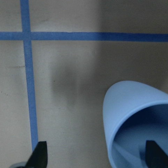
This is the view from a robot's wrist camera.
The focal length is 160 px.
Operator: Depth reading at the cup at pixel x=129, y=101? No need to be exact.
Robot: 137mm
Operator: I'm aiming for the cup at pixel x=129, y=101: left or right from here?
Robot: right
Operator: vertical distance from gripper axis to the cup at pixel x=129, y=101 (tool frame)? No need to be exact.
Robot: up by 46mm
